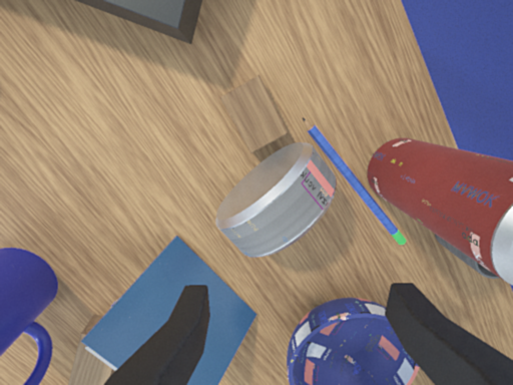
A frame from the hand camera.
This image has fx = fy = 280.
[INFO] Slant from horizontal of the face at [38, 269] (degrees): 90
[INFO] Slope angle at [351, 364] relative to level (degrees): 43
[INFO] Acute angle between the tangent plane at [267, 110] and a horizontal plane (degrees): 0
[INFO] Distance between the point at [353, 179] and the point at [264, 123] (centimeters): 9.0
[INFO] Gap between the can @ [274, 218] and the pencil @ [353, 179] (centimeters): 2.0
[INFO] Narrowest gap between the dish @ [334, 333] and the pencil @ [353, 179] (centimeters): 5.7
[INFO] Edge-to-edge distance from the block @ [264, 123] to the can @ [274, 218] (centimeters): 0.8
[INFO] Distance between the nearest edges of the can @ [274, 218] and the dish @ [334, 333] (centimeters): 9.5
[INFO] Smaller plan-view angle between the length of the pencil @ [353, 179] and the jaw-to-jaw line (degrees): 49
